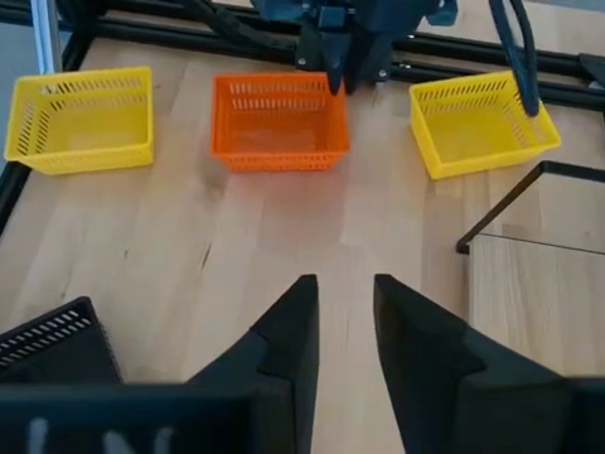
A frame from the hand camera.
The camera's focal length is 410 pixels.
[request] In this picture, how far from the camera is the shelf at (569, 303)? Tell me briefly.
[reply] Around 405mm.
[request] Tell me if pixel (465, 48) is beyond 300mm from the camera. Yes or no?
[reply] Yes
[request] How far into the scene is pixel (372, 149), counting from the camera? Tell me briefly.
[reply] About 523mm.
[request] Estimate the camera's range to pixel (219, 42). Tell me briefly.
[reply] I'd estimate 572mm.
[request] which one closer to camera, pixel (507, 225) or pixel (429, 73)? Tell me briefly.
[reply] Pixel (507, 225) is nearer the lens.
